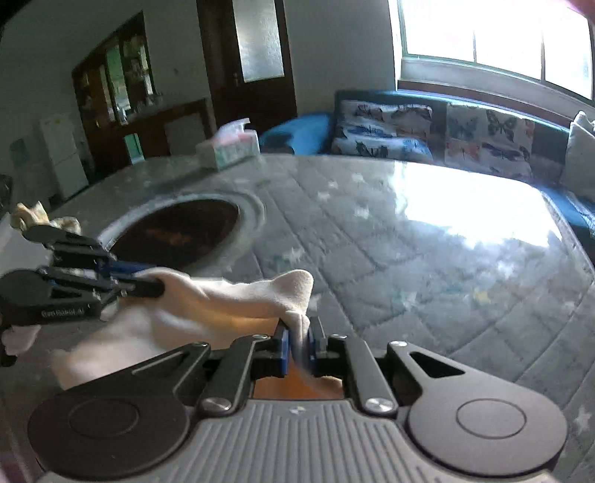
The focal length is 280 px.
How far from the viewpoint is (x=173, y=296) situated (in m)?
0.20

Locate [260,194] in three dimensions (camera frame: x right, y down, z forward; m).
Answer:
(-0.058, -0.103, 0.438)

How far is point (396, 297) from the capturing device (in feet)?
0.76

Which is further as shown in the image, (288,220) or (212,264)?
(288,220)

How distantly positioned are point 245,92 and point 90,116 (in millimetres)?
2993

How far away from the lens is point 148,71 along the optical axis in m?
2.39

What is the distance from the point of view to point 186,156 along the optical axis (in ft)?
2.35

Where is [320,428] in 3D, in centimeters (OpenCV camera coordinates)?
(0.5, 3.6, 5.1)

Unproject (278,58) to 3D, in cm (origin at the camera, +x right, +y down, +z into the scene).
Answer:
(-15.9, -179.8, 201.9)

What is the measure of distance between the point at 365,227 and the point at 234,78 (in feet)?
8.57

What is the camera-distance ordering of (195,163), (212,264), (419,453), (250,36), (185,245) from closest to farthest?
1. (419,453)
2. (212,264)
3. (185,245)
4. (195,163)
5. (250,36)

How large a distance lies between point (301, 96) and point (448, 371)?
7.233 feet

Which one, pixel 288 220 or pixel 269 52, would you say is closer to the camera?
pixel 288 220

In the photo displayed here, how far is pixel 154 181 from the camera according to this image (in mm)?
594

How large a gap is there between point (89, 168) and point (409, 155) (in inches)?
178.27

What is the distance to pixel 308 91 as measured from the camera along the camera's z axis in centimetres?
182.0

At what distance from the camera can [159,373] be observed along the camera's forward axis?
69 millimetres

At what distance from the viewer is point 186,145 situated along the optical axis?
2.58m

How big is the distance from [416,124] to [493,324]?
1632 millimetres

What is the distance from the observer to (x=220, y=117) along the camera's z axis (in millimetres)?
2319

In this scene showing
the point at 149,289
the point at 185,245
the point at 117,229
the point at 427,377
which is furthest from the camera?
the point at 117,229

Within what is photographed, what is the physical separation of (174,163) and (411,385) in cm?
77.2

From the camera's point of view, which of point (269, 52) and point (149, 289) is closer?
point (149, 289)
